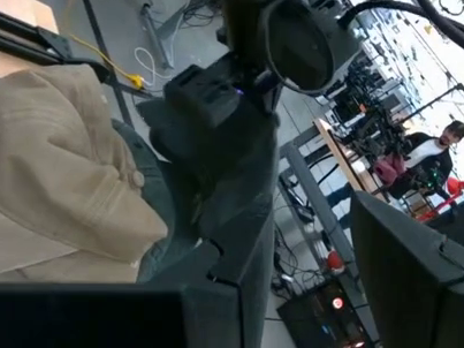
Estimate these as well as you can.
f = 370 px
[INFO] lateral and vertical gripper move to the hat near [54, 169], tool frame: 0.14m left and 0.04m down
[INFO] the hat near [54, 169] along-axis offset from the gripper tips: 0.11m
